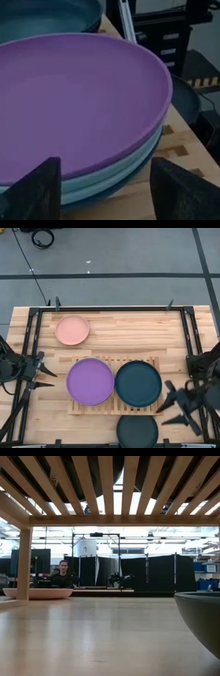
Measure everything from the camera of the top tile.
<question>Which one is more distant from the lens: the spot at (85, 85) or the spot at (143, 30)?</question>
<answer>the spot at (143, 30)</answer>
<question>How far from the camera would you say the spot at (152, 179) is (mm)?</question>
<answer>roughly 104 millimetres</answer>
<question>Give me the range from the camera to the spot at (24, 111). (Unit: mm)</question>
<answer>roughly 254 millimetres</answer>
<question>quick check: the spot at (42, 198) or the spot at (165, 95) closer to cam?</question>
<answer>the spot at (42, 198)</answer>
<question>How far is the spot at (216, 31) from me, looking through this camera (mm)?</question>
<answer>roughly 2658 millimetres</answer>
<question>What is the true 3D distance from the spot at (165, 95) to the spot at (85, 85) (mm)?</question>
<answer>roughly 88 millimetres</answer>
